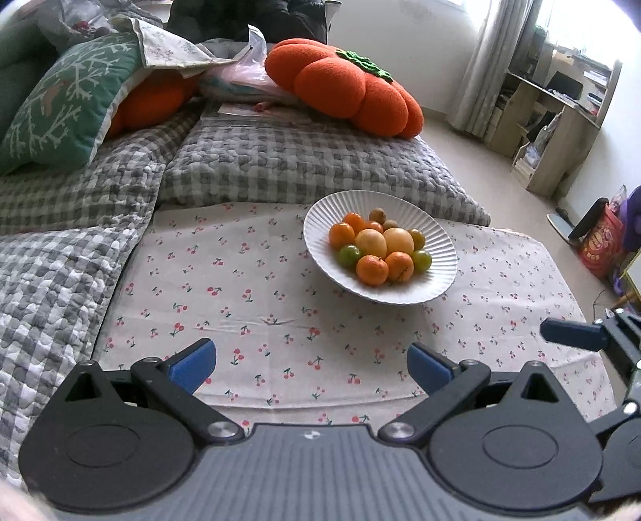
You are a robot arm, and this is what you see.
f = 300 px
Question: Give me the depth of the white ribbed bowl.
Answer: ~35.0 cm.

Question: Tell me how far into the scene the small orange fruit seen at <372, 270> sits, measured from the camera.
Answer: ~33.5 cm.

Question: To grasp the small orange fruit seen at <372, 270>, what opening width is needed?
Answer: ~3.9 cm.

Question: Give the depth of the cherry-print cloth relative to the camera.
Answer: ~31.3 cm.

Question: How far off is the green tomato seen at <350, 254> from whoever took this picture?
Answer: ~35.3 cm.

